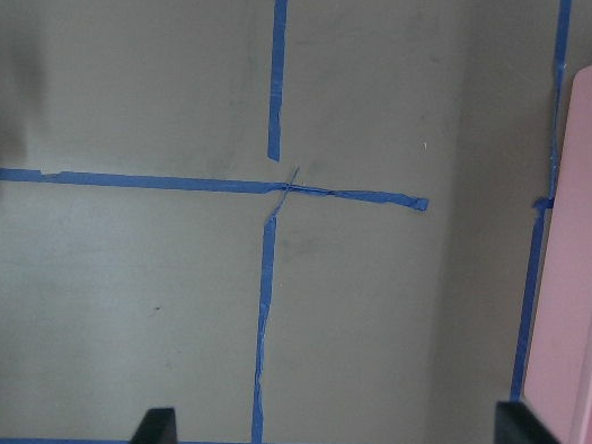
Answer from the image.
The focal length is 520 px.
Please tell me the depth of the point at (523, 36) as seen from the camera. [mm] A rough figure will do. 434 mm
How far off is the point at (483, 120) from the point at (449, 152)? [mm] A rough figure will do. 39 mm
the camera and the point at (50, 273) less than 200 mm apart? no
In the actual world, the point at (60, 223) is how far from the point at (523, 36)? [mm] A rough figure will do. 413 mm
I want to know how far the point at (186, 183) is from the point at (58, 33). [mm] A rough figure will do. 152 mm
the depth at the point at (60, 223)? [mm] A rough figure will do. 431 mm
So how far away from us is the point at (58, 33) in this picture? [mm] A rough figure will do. 409 mm
